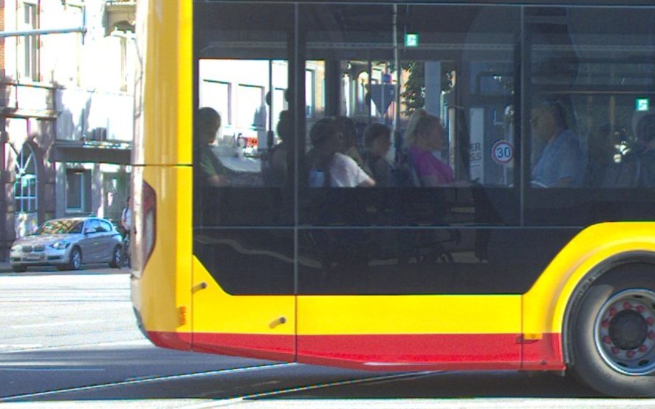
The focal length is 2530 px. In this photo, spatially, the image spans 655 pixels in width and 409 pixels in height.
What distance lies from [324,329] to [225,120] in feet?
6.92

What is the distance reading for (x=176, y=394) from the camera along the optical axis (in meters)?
17.4

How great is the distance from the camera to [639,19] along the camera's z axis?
56.1 feet

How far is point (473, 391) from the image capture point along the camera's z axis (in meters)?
17.7

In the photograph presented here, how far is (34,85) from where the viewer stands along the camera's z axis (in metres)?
74.1

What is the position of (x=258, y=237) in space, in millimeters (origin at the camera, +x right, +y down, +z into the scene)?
(-453, 217, 16819)

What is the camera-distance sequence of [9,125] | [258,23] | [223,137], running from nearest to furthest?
1. [258,23]
2. [223,137]
3. [9,125]

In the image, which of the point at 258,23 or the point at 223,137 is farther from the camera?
the point at 223,137

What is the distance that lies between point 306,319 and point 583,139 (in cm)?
339

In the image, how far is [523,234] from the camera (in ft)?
55.8

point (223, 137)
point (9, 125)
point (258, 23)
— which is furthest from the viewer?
point (9, 125)

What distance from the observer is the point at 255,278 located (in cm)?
1688

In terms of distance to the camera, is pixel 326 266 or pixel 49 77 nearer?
pixel 326 266

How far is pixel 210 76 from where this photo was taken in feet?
54.4

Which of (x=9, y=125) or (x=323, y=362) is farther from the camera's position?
(x=9, y=125)

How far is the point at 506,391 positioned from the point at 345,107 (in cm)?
227

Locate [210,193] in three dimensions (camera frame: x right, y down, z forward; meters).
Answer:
(-0.77, -0.07, 16.80)

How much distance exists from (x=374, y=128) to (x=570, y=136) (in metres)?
1.42

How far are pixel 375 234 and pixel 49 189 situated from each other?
5940cm

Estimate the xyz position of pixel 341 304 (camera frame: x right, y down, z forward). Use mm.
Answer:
(93, 668, 16943)

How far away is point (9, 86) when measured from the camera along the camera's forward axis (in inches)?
2882

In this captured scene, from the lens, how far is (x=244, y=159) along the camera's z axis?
1676 cm

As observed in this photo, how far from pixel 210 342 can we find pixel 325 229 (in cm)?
107
